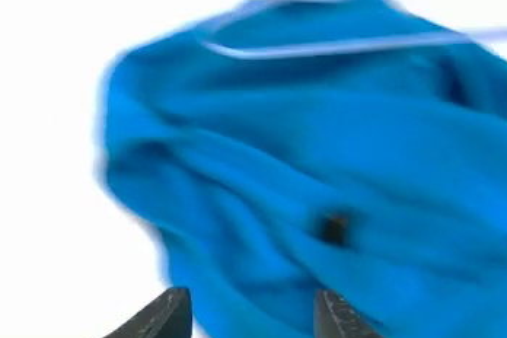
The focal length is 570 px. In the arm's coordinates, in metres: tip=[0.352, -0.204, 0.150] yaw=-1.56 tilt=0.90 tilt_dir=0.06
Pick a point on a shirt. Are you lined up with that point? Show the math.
Shirt: at (383, 230)
Spot straight below the gripper: (272, 276)
Offset right in the picture ≈ 0.049 m
Offset up in the picture ≈ 0.020 m
Picture right, in the arm's axes = (cos(yaw), sin(yaw)) = (cos(-1.56), sin(-1.56)) = (0.011, -1.000)
Picture up, in the arm's axes = (-sin(yaw), cos(yaw)) = (1.000, 0.011)
Move = offset right × picture right + offset up × picture up = 0.049 × (0.011, -1.000) + 0.020 × (1.000, 0.011) = (0.021, -0.049) m
Target = tip + move = (0.352, -0.204) + (0.021, -0.049) = (0.373, -0.253) m
Distance to move = √(0.021² + (-0.049)²) = 0.053 m
Lined up (within 0.02 m)? 0.053 ≥ 0.02, so no
